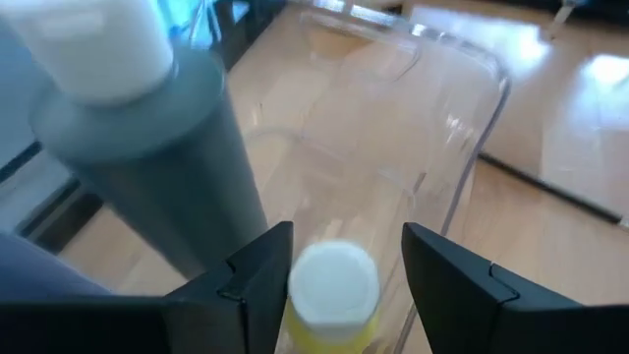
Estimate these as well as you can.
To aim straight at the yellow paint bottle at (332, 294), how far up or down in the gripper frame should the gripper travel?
0.3 cm down
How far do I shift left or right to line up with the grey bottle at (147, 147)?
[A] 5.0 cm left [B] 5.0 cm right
A
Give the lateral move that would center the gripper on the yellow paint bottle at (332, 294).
0.6 cm left
